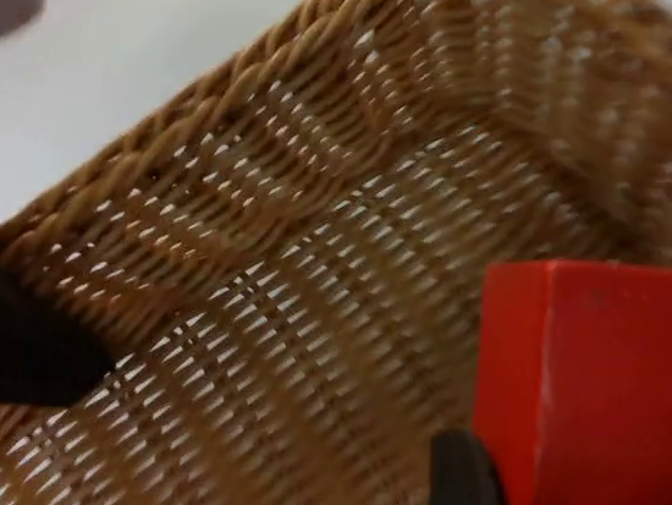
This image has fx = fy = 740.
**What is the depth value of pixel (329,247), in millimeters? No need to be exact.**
267 millimeters

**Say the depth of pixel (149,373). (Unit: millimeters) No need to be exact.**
262 millimeters

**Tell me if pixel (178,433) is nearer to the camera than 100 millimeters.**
no

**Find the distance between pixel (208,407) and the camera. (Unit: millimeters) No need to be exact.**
257 millimeters

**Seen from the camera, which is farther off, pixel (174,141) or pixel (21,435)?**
pixel (21,435)

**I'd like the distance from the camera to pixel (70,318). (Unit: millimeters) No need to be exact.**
213 millimeters

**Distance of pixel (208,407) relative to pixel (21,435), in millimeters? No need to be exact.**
59 millimeters

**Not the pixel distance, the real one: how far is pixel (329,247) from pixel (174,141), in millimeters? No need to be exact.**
88 millimeters

